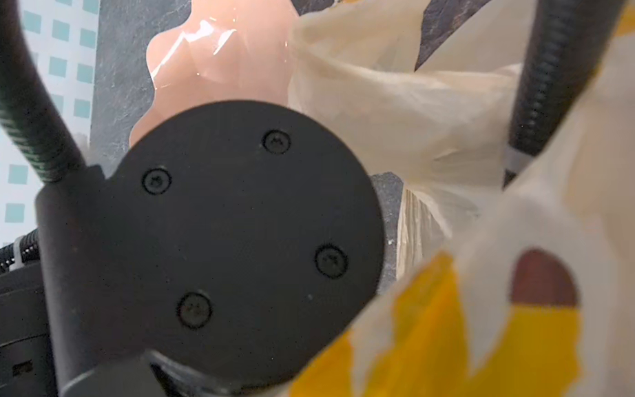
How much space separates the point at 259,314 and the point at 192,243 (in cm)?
1.9

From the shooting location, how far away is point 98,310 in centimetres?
8.3

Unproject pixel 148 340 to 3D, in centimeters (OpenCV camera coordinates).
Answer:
(-3.2, 2.5, 8.3)

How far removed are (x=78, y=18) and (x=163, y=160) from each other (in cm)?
80.1

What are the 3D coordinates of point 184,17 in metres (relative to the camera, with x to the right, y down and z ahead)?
(-0.162, -0.205, 0.529)

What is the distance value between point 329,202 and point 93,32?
32.45 inches

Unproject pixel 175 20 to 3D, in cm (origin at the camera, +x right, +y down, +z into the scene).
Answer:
(-17.8, -20.8, 54.3)

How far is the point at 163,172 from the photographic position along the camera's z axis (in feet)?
0.317

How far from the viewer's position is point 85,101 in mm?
754

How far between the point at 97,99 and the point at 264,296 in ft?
2.286

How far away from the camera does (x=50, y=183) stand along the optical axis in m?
0.092

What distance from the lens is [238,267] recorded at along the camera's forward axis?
92 millimetres

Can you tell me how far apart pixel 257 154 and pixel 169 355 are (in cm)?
4.4

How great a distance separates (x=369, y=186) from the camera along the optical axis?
0.105 meters

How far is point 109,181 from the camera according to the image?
9.4cm

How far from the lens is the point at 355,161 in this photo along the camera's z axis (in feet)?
0.350

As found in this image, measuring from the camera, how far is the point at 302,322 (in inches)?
3.54
